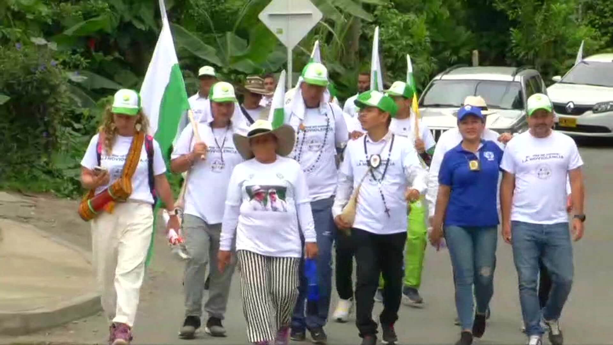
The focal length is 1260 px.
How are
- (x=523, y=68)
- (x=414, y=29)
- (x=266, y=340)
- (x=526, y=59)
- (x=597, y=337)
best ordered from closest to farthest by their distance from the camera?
(x=266, y=340) → (x=597, y=337) → (x=523, y=68) → (x=414, y=29) → (x=526, y=59)

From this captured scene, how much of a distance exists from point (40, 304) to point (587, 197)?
10189mm

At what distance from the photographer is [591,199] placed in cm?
1778

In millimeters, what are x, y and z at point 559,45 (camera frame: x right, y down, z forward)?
(6491, -3260, 32156)

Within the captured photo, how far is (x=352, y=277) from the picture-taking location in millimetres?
11469

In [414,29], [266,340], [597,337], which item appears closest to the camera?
[266,340]

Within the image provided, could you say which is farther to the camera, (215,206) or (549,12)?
(549,12)

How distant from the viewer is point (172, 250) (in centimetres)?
1313

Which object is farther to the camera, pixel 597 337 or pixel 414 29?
pixel 414 29

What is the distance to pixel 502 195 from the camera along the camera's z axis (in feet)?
29.5

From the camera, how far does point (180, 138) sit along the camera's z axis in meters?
9.41

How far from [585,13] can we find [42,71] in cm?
2621

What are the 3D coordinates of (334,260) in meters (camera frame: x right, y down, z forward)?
(0.27, 0.84, 12.00)

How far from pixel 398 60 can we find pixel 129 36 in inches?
340

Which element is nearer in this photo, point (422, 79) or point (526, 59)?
point (422, 79)

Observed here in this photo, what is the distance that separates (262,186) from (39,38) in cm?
903

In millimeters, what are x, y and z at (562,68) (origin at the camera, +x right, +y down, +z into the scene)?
(6626, -2691, 32500)

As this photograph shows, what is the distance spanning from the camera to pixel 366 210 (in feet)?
28.7

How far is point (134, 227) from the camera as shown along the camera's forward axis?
862cm

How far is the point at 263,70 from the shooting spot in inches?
783

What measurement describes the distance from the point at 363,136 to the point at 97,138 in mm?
1880

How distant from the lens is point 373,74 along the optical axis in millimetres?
13914

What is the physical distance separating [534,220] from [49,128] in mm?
8220
